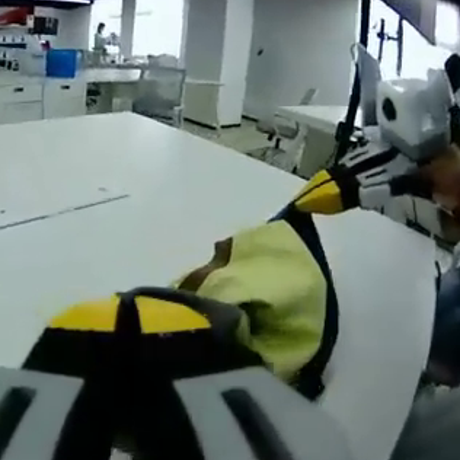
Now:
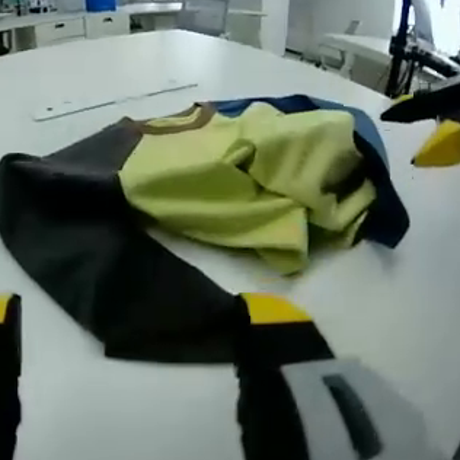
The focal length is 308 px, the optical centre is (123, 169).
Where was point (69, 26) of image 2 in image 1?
[27, 91]
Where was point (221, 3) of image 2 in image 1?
[179, 74]
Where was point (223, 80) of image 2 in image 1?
[156, 190]
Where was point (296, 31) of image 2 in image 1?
[253, 98]
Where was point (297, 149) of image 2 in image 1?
hidden
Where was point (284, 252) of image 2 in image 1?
hidden
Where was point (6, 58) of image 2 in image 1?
out of view
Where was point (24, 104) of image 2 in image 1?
out of view
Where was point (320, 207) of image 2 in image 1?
hidden
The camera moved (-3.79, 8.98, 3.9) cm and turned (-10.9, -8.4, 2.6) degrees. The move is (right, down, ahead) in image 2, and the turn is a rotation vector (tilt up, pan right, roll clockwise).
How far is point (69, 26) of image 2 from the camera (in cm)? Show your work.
Match in image 1: (27, 91)
Lens distortion: too large to triangulate
Depth by eye: about 221.5 cm
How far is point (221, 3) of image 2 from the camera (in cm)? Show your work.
Match in image 1: (179, 74)
Lens distortion: too large to triangulate
Depth by eye: about 242.1 cm
